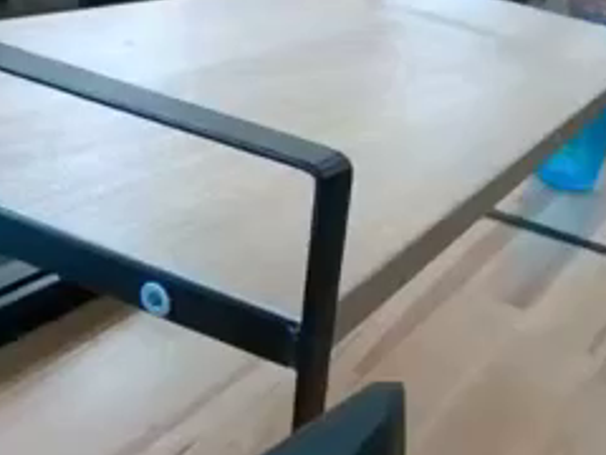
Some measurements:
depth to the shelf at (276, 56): 33.2 cm
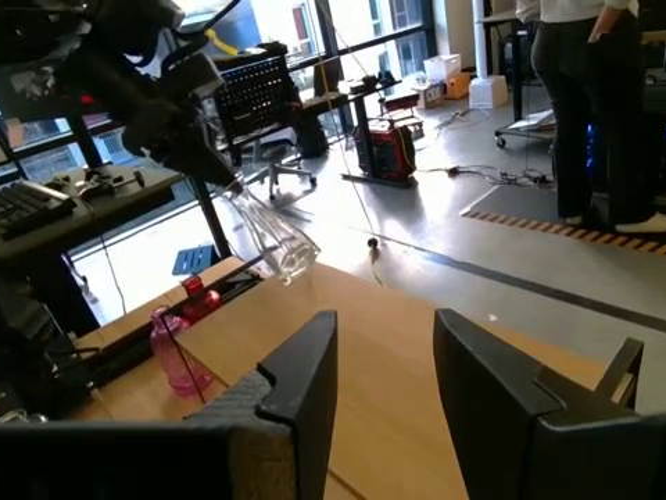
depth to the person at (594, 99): 189.0 cm
